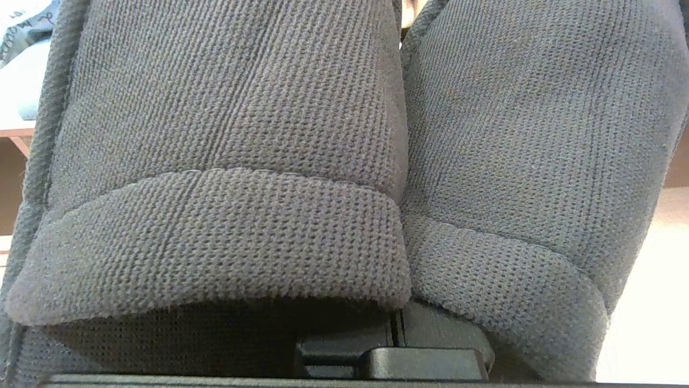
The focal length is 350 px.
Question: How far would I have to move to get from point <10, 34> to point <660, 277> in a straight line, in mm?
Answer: 1551 millimetres

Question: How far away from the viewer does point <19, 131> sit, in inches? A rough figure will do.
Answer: 26 inches

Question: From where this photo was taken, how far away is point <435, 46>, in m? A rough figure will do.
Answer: 0.13 metres

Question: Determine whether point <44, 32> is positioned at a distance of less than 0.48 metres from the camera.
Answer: no

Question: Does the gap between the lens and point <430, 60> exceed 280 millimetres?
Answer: no

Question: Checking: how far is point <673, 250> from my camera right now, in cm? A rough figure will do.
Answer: 91 centimetres

